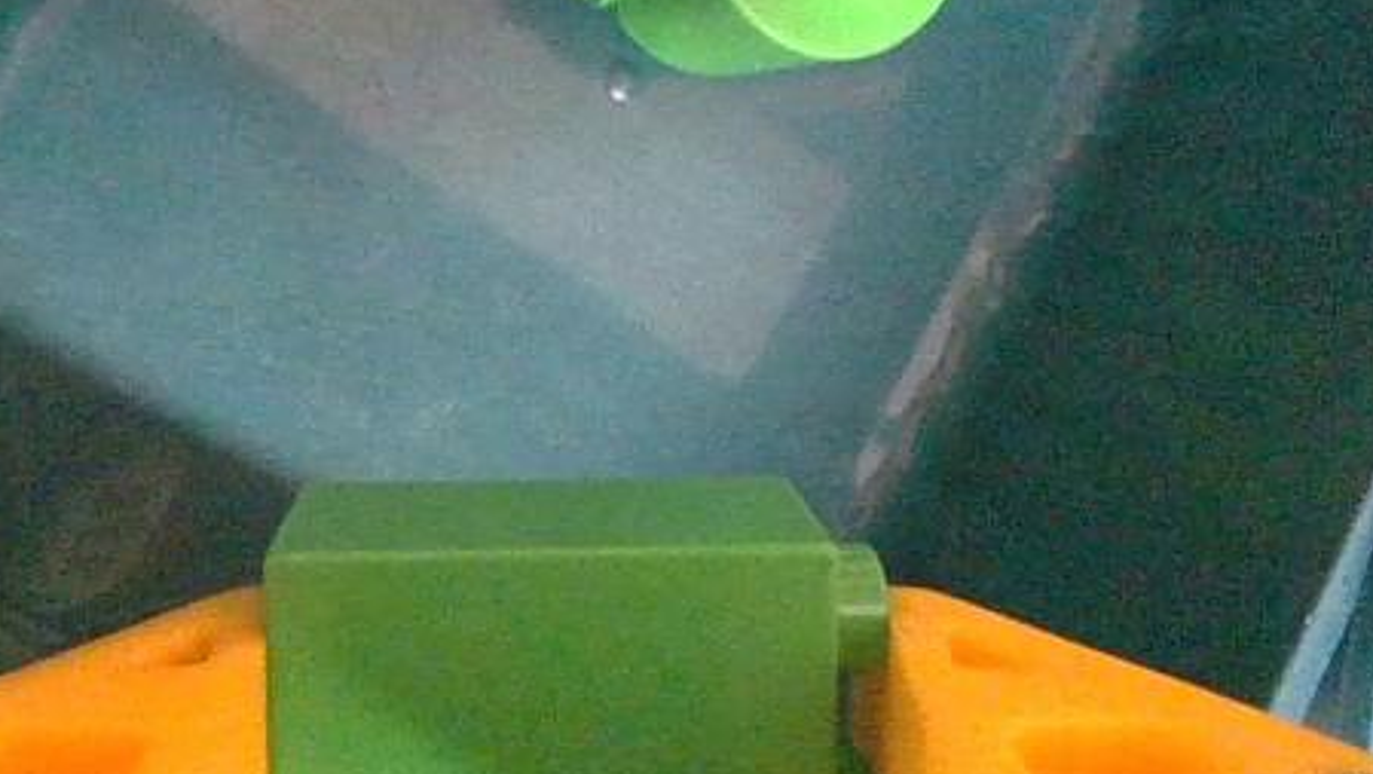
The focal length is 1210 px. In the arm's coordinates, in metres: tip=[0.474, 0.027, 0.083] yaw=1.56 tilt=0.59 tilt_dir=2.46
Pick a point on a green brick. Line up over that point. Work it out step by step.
Green brick: pixel (555, 683)
Where the gripper would land: (572, 655)
Error right in the image ≈ -0.007 m
Error up in the image ≈ 0.005 m, ignoring height (the point only appears below the landing spot because of the viewpoint)
Image right, in the arm's axes = (cos(yaw), sin(yaw)) = (cos(1.56), sin(1.56)) = (0.011, 1.000)
Image up, in the arm's axes = (-sin(yaw), cos(yaw)) = (-1.000, 0.011)
Move = error right * image right + error up * image up = -0.007 * (0.011, 1.000) + 0.005 * (-1.000, 0.011) = (-0.005, -0.007) m
Goal = tip + move = (0.474, 0.027) + (-0.005, -0.007) = (0.469, 0.020) m
Distance to move = sqrt((-0.005)^2 + (-0.007)^2) = 0.009 m
Lined up before the move (within 0.02 m)? 0.009 < 0.02, so yes
